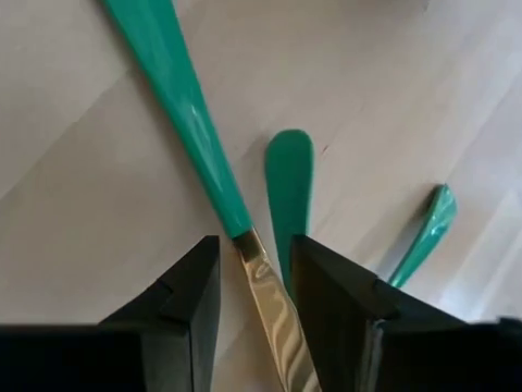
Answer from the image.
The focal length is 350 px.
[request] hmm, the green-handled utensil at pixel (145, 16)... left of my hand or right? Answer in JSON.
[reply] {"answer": "left"}
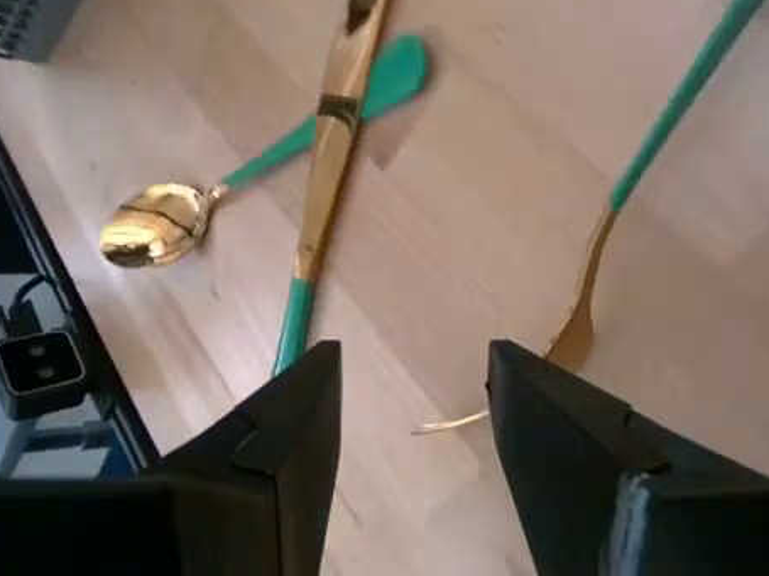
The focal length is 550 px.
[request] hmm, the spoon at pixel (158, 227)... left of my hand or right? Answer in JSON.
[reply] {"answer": "left"}
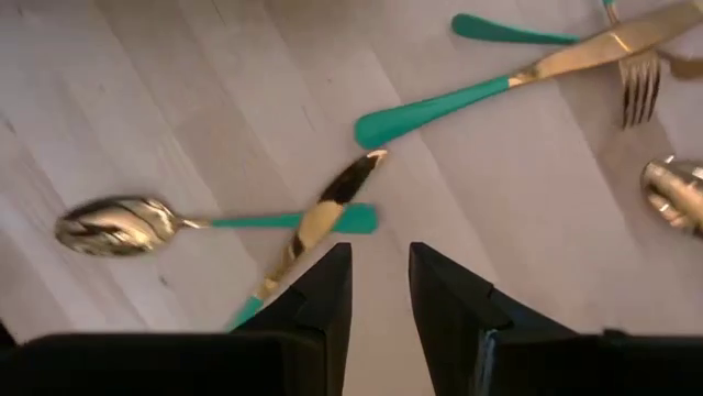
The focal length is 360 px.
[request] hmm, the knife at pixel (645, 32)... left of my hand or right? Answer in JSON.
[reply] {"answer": "right"}
